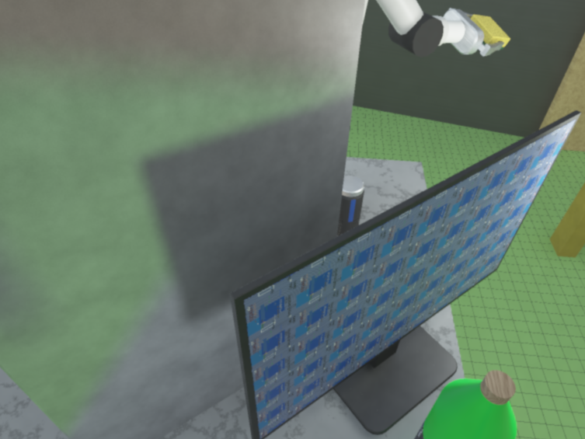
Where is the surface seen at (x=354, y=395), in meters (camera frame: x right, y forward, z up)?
(0.107, 0.728, -0.304)

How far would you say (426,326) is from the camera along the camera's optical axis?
84.1cm

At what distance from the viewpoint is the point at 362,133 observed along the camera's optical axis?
9.213ft

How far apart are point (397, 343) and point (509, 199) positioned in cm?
31.6

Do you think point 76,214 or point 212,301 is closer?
point 76,214

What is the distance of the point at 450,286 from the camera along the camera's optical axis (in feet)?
2.338

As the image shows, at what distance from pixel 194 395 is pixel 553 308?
5.639ft

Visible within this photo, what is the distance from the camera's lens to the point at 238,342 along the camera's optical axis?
41.3 cm

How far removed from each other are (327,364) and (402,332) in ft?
0.592

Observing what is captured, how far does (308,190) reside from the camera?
1.731 ft

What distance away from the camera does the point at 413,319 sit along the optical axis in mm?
700

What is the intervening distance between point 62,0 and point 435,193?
0.383 meters

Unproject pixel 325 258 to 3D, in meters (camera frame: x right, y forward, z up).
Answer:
(0.033, 0.411, -0.038)

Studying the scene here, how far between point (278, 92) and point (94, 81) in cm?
16.7

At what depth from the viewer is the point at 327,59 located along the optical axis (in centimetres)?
42.2

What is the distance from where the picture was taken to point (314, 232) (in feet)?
1.931

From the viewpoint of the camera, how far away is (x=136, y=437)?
641mm

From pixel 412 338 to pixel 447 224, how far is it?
348 mm

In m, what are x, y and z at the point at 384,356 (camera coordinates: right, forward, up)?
(0.167, 0.760, -0.246)
